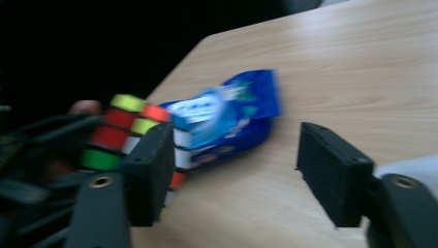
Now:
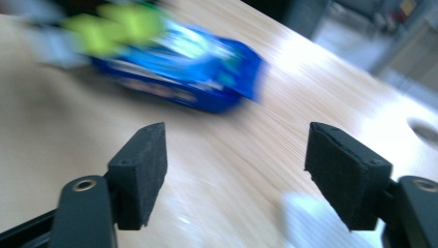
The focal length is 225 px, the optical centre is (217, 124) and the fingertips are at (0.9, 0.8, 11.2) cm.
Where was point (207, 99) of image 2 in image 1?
[241, 141]
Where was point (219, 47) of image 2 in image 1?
[228, 89]
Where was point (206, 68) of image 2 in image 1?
[228, 115]
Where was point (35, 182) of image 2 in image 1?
out of view
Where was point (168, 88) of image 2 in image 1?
[210, 153]
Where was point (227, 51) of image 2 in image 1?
[235, 88]
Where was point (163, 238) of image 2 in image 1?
out of view
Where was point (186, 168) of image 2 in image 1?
[259, 207]
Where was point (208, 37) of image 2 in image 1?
[216, 90]
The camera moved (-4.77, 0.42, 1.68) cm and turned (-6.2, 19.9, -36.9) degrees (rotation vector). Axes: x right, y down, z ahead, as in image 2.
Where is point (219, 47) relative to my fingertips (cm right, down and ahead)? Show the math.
Match in image 1: (228, 89)
Lens distortion: small
Without the rotation = (228, 89) rotated by (6.2, -19.9, 36.9) degrees = (181, 53)
Shift in x = 181 - 219 = -38 px
Pixels from centre = 181 - 217 = -36 px
Depth = (focal length * move right - pixels from centre * move ahead) / shift = (225 * (-4.77) - (-36) * 1.68) / (-38) = (-1073.25 - (-60.48)) / (-38) = -1012.77 / (-38) = 26.7 cm
Right of the camera = (x - centre x) * depth / focal length = (219 - 217) * 26.7 / 225 = 0.2 cm
Down from the camera = (y - centre y) * depth / focal length = (47 - 124) * 26.7 / 225 = -9.1 cm
Offset = (right, down, depth) - fingertips = (0.2, -9.1, 26.7) - (0.9, 0.8, 11.2) = (-0.7, -9.9, 15.5) cm
If I closed now, would that point be between the fingertips? no
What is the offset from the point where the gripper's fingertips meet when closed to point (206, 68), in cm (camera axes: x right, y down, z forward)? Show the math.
Match in image 1: (228, 115)
Lens distortion: small
Without the rotation = (228, 115) rotated by (6.2, -19.9, 36.9) degrees = (165, 75)
Shift in x = 165 - 206 = -41 px
Pixels from centre = 165 - 217 = -52 px
Depth = (focal length * move right - pixels from centre * move ahead) / shift = (225 * (-4.77) - (-52) * 1.68) / (-41) = (-1073.25 - (-87.36)) / (-41) = -985.89 / (-41) = 24.0 cm
Right of the camera = (x - centre x) * depth / focal length = (206 - 217) * 24.0 / 225 = -1.2 cm
Down from the camera = (y - centre y) * depth / focal length = (68 - 124) * 24.0 / 225 = -6.0 cm
Offset = (right, down, depth) - fingertips = (-1.2, -6.0, 24.0) - (0.9, 0.8, 11.2) = (-2.1, -6.8, 12.8) cm
If I closed now, would that point be between the fingertips? no
